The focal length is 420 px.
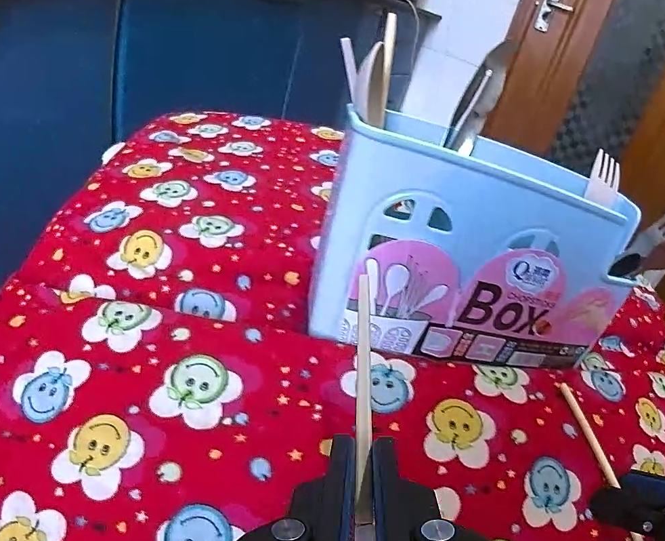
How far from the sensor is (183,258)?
0.813 ft

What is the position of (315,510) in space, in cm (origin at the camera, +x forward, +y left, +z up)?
(8.1, 0.5, -5.2)

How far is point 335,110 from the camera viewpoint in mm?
1192

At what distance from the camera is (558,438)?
183 mm

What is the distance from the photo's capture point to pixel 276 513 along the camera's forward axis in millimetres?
136

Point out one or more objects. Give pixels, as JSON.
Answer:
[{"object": "pale chopstick", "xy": [365, 363]}]

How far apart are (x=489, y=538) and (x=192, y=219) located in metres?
0.255

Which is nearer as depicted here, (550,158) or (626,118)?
(626,118)

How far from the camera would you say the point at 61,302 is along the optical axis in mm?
197

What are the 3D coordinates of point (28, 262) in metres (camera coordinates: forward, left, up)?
(0.226, 0.203, 0.015)

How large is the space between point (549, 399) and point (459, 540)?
6.76 inches

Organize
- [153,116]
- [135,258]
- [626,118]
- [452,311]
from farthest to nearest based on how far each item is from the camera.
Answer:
[626,118] → [153,116] → [135,258] → [452,311]

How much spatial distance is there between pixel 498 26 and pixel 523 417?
1.525 metres

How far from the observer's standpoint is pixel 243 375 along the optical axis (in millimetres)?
186

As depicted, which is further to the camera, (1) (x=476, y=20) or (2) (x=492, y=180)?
(1) (x=476, y=20)

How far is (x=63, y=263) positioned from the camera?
22.4 centimetres

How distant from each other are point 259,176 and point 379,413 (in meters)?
0.231

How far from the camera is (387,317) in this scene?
0.677ft
